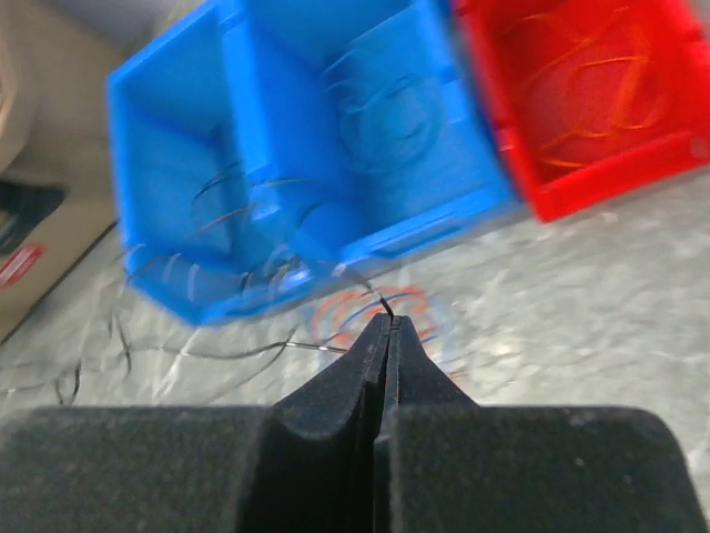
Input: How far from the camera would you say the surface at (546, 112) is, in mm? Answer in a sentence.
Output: The camera is separated from the surface at (546, 112) by 350 mm.
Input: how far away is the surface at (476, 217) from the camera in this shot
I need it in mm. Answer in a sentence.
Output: The surface at (476, 217) lies at roughly 327 mm from the camera.
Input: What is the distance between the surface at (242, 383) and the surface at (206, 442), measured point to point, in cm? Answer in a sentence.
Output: As the crow flies, the surface at (242, 383) to the surface at (206, 442) is 47.0 cm.
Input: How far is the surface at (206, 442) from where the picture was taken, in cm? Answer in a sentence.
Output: Looking through the camera, the surface at (206, 442) is about 3.3 cm away.
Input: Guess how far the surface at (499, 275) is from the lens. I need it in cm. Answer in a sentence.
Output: The camera is separated from the surface at (499, 275) by 35.9 cm.
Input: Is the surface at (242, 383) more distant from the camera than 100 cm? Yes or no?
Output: no
